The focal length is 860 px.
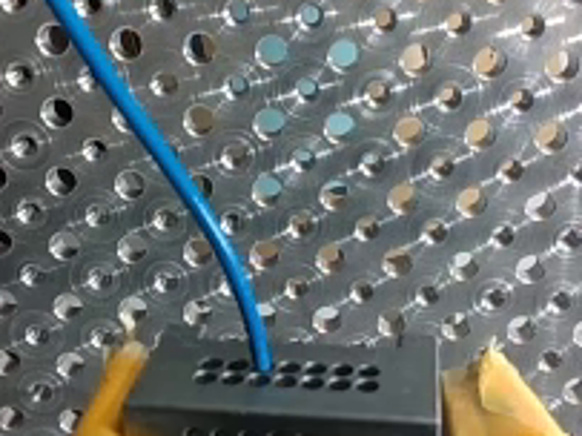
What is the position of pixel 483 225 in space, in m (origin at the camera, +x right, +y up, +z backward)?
(0.057, -0.002, -0.256)

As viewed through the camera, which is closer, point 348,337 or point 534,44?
point 534,44

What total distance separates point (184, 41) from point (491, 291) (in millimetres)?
117

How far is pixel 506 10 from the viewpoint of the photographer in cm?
23.7

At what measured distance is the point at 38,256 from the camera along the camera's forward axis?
262 millimetres

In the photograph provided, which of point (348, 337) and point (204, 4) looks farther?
point (348, 337)

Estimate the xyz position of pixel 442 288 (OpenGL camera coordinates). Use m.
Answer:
(0.046, -0.021, -0.262)

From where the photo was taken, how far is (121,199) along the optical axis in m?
0.256

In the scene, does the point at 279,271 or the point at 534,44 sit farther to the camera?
the point at 279,271

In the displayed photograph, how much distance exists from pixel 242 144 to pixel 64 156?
0.169 ft

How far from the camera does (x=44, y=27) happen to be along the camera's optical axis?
0.791 feet

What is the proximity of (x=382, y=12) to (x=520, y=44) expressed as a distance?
0.128ft

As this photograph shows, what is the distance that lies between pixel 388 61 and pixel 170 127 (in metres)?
0.064

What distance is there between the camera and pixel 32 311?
0.267m

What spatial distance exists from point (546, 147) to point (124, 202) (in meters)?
0.124

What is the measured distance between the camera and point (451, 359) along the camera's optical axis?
269 millimetres

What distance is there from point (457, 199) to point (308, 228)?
0.045 meters

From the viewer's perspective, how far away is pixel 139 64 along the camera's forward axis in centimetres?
24.3

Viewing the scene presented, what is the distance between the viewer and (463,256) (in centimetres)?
26.1

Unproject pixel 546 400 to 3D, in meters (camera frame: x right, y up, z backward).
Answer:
(0.082, -0.058, -0.274)

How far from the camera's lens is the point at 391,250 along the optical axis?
25.9cm
